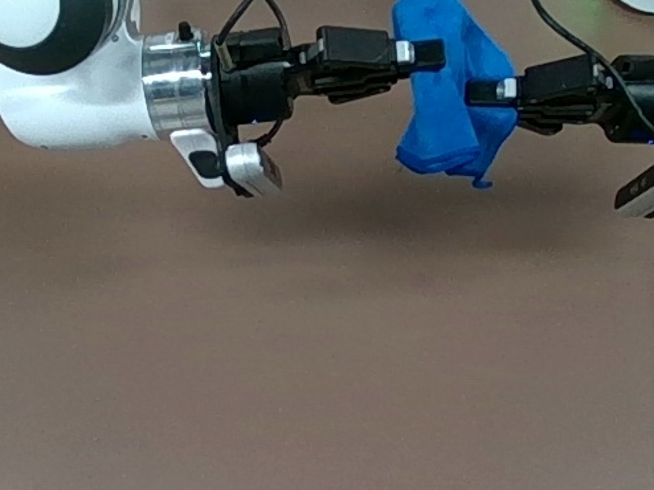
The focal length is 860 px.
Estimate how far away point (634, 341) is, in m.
1.109
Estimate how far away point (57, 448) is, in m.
1.079
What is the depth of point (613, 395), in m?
1.085
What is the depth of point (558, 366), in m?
1.100
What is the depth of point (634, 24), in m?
1.283
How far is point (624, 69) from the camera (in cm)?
71.7
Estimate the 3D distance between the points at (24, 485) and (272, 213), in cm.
47.4
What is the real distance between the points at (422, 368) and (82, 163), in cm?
55.2
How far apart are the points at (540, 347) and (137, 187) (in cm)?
58.5
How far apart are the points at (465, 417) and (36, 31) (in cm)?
72.0
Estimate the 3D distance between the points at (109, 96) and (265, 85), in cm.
12.5
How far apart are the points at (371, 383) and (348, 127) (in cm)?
37.3
